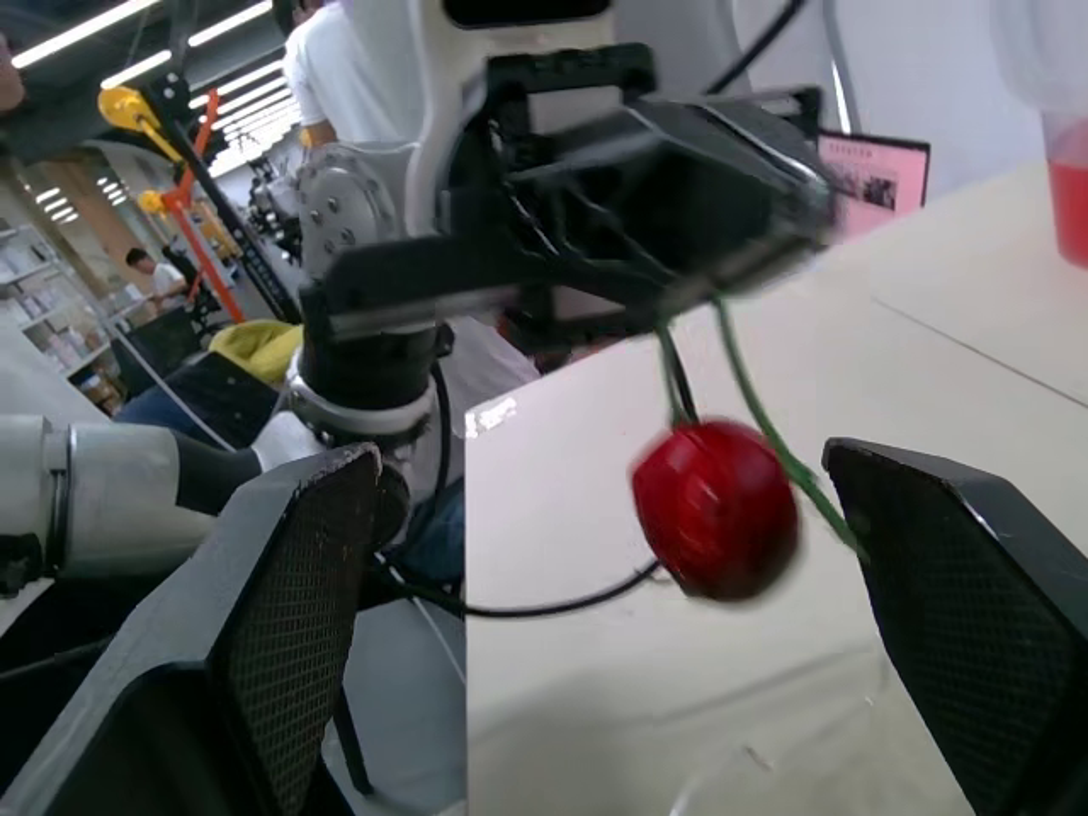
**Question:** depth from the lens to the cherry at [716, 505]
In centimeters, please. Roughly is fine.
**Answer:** Estimated at 9 centimeters.

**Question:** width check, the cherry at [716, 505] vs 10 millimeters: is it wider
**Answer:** yes

